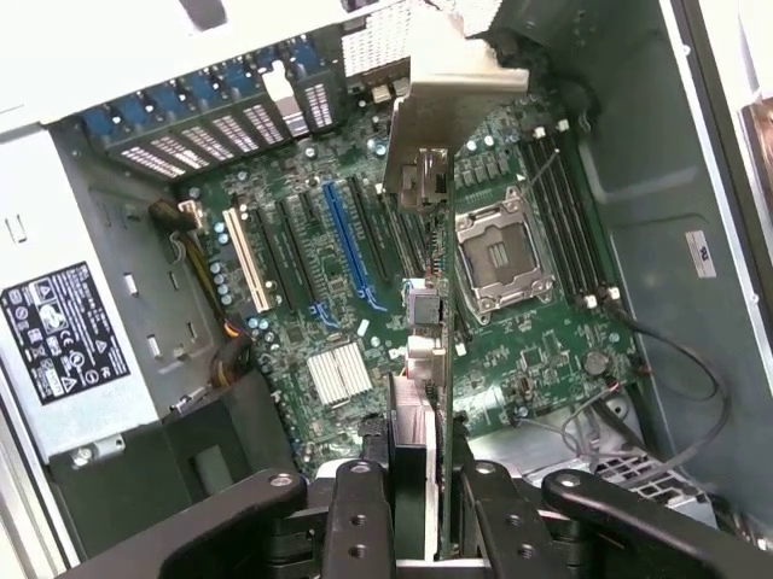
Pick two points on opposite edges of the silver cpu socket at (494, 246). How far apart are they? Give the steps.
Real size ≈ 8.3 cm
Edge pixels: (480, 209), (515, 301)
Size in pixels = sqrt((515 - 480)^2 + (301 - 209)^2) = 98 px
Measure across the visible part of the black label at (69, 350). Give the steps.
Real size ≈ 6.4 cm
Edge pixels: (41, 277), (85, 390)
Size in pixels = sqrt((85 - 41)^2 + (390 - 277)^2) = 121 px
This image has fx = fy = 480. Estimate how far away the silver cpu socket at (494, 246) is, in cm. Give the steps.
Depth = focal length * real size / size in pixels = 480 * 8.3 / 98 = 40.7 cm
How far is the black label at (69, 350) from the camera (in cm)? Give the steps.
Depth = focal length * real size / size in pixels = 480 * 6.4 / 121 = 25.4 cm
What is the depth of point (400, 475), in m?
0.119
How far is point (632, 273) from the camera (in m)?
0.382
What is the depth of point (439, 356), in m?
0.132
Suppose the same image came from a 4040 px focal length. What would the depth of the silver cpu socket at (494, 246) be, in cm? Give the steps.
Depth = focal length * real size / size in pixels = 4040 * 8.3 / 98 = 342.2 cm
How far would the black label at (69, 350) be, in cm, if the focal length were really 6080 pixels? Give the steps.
Depth = focal length * real size / size in pixels = 6080 * 6.4 / 121 = 321.6 cm
